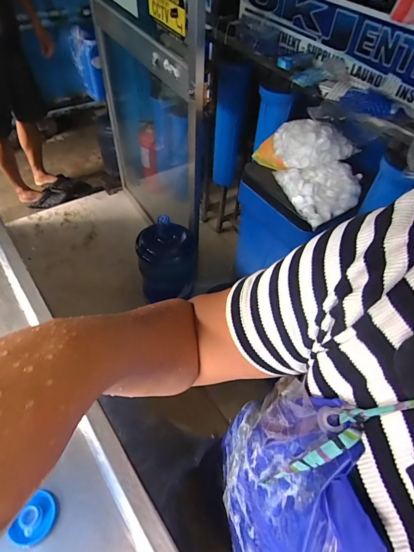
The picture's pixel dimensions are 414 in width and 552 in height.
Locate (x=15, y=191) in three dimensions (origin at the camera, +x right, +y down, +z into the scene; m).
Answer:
(-1.163, -0.512, 2.016)

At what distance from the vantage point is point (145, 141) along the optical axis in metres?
1.92

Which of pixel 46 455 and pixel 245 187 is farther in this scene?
pixel 245 187

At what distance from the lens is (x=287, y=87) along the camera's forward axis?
1003mm

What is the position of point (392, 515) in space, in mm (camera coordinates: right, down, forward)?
(101, 130, 181)

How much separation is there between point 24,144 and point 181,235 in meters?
1.21

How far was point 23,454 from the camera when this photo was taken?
13.1cm

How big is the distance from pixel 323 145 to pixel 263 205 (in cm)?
24.3

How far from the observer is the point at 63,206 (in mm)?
1969

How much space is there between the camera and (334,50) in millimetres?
924

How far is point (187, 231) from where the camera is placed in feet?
4.79

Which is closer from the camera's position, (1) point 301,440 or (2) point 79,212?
(1) point 301,440

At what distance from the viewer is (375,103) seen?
2.593 ft

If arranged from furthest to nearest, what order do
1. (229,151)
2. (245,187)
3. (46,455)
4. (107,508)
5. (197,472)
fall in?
(229,151) > (245,187) > (197,472) > (107,508) > (46,455)

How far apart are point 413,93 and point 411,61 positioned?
0.233 feet

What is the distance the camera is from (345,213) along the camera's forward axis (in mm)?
930

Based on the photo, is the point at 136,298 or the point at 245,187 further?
the point at 136,298

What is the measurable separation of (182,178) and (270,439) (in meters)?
1.98

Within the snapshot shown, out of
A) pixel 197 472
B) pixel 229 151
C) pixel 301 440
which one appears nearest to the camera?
pixel 301 440

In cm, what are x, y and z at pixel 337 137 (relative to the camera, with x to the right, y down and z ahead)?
(35.7, -38.0, 91.0)

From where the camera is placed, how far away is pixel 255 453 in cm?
28.2

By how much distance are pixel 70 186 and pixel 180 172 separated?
2.310 feet

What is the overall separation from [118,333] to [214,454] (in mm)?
740
